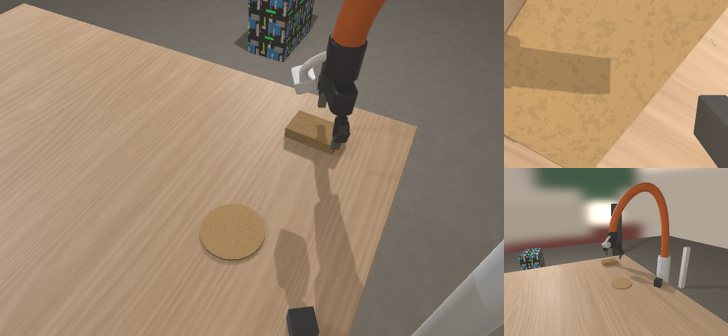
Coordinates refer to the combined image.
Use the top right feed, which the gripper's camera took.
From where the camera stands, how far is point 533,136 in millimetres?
123

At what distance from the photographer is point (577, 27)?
10.7cm

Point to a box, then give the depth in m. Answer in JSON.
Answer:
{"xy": [598, 33], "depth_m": 0.110}

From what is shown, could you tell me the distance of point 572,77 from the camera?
0.378 feet

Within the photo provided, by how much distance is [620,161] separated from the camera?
0.541ft
